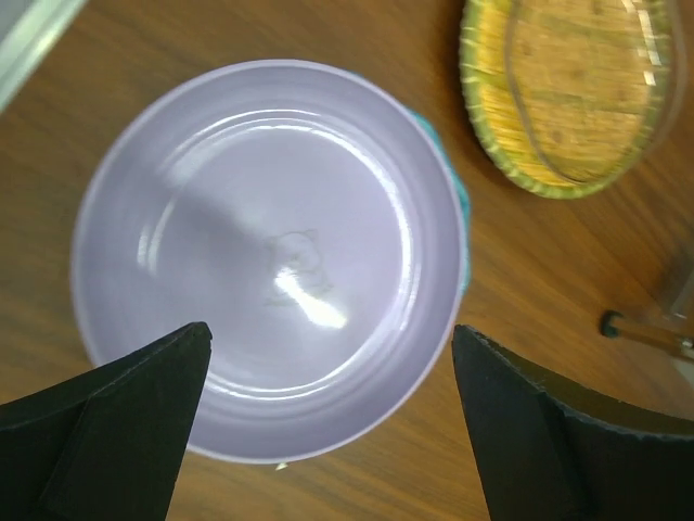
1. Which way to the lavender plate at (275, 205) from the tool tip, left or right?
left
2. find the forward offset of the lavender plate at (275, 205) from the fingertips along the approach axis
(in cm) Round it. Digits only.
9
